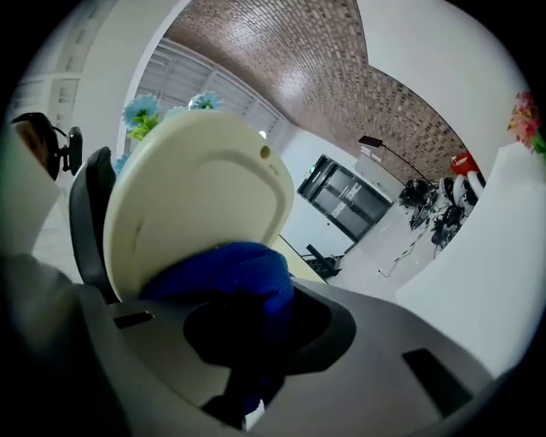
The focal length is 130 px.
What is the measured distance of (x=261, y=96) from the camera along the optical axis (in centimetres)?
377.4

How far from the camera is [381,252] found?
241.6 centimetres

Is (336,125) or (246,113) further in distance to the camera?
(246,113)

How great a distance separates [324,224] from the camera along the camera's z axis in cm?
522.7

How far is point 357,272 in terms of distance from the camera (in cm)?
274.2

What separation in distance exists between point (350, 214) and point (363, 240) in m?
1.134

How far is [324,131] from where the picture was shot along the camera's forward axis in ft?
12.764

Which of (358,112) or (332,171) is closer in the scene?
(358,112)

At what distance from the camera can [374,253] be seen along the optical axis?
2710mm

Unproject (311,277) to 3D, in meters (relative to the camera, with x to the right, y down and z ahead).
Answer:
(0.718, 1.121, 2.183)

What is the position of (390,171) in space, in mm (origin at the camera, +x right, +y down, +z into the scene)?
(3449, -1310, 2895)

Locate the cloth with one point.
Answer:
(231, 274)

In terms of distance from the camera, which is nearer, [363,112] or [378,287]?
[363,112]

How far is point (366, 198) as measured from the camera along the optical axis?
14.104 feet

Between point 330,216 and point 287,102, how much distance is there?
447.5 cm

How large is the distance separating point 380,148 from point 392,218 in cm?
212.3

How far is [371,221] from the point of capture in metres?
4.285

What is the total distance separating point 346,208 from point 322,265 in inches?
96.72
